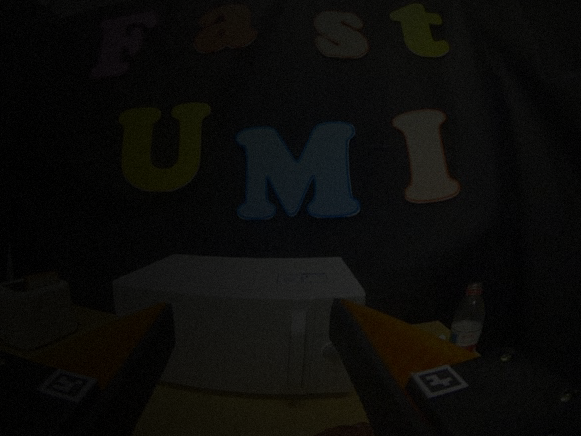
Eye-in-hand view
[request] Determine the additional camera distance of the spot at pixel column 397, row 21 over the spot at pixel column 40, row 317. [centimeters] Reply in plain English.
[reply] The offset in depth of the spot at pixel column 397, row 21 relative to the spot at pixel column 40, row 317 is 35.6cm.
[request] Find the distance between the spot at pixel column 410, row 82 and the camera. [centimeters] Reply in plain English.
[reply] Relative to the camera, the spot at pixel column 410, row 82 sits at a depth of 85.5cm.
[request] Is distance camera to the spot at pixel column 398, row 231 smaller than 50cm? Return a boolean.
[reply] false
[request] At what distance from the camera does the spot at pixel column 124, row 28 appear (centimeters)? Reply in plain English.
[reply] The spot at pixel column 124, row 28 has a depth from the camera of 89.9cm.
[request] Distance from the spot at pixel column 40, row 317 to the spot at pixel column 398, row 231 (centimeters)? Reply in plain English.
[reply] As the crow flies, the spot at pixel column 398, row 231 to the spot at pixel column 40, row 317 is 88.6cm.
